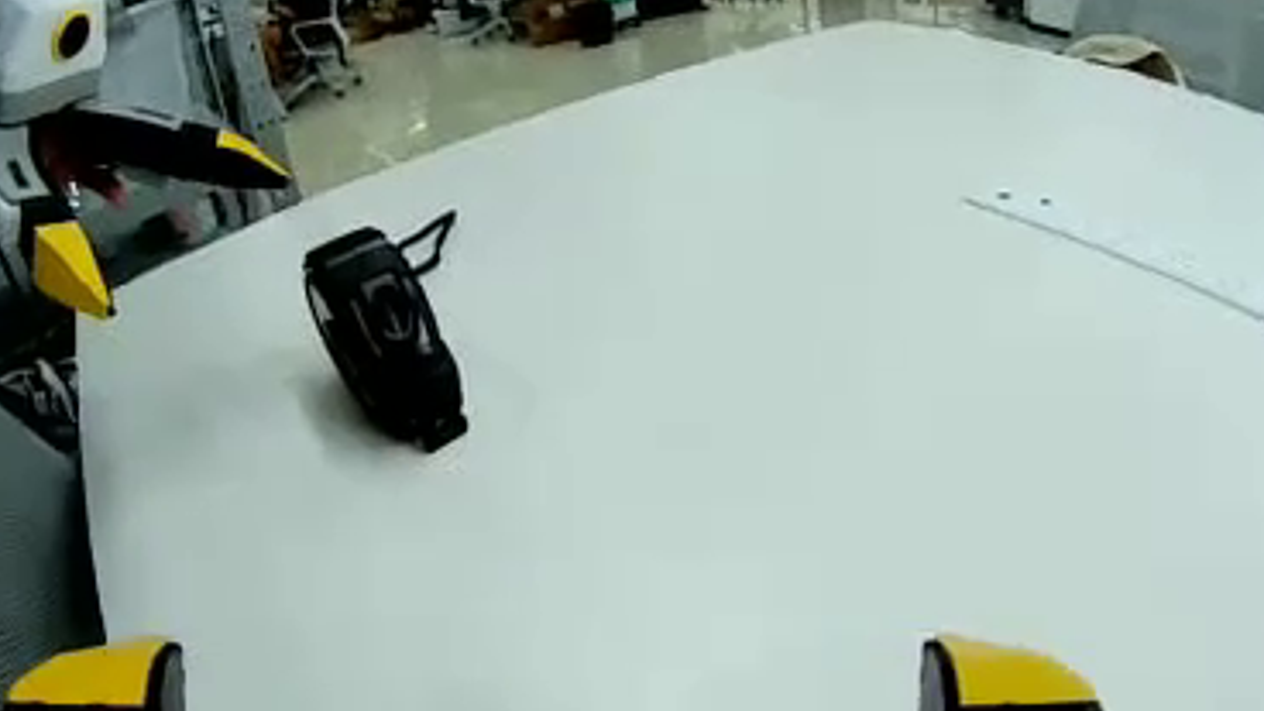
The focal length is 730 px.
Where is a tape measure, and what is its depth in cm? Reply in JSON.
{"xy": [382, 331], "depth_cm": 31.2}
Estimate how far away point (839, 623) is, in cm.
21.7
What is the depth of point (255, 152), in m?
0.367
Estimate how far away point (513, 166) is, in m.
0.635
